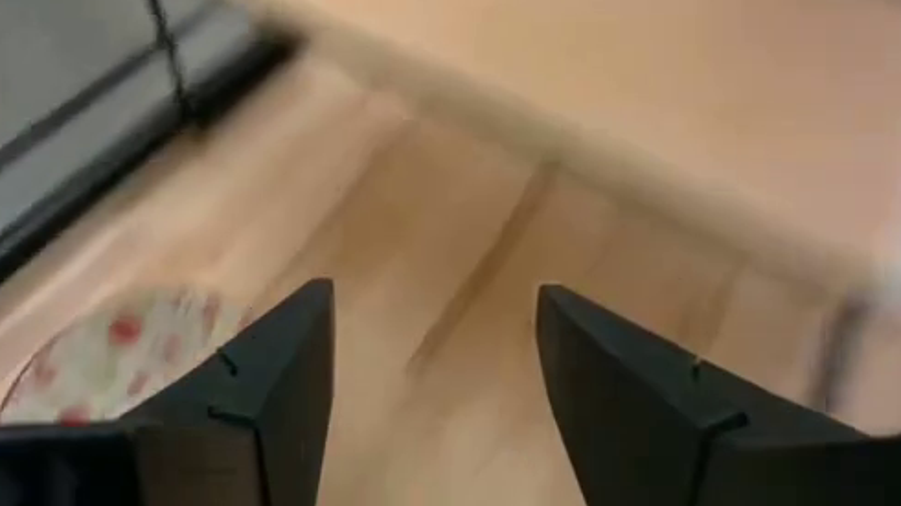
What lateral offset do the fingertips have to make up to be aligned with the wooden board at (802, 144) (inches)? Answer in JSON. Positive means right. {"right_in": 6.4}
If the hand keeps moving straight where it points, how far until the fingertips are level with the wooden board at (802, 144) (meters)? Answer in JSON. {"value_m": 0.143}
